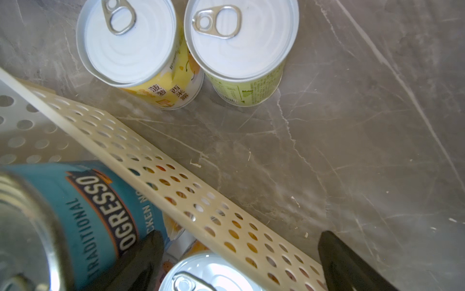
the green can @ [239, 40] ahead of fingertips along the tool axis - 63 millimetres
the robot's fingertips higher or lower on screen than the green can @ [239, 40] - lower
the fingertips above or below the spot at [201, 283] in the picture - above
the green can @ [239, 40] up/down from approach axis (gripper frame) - up 98 millimetres
